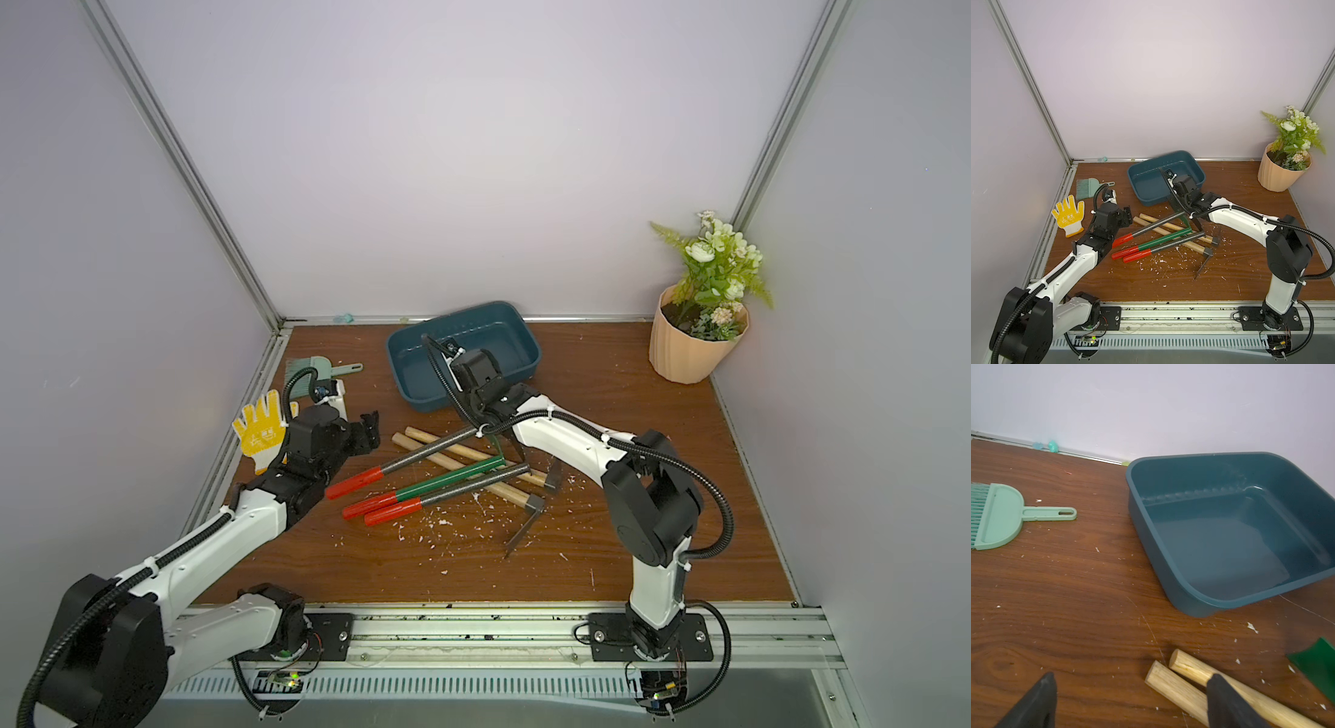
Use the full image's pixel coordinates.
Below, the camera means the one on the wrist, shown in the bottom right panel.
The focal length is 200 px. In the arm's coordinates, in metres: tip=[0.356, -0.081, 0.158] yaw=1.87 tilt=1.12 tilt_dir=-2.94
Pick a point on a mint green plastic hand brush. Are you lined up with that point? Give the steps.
Mint green plastic hand brush: at (989, 518)
Spot straight below the gripper: (1102, 703)
Gap right in the image: about -0.179 m
Gap up in the image: about 0.208 m
Image right, in the arm's axes = (cos(yaw), sin(yaw)) = (cos(1.87), sin(1.87)) = (-0.295, 0.956)
Image up, in the arm's axes = (-sin(yaw), cos(yaw)) = (-0.956, -0.295)
Move = gap right * image right + gap up * image up = -0.179 * (-0.295, 0.956) + 0.208 * (-0.956, -0.295) = (-0.146, -0.232) m
Goal = tip + move = (0.356, -0.081) + (-0.146, -0.232) = (0.210, -0.313) m
Distance to move = sqrt((-0.146)^2 + (-0.232)^2) = 0.274 m
Lined up (within 0.02 m)? 0.274 >= 0.02, so no
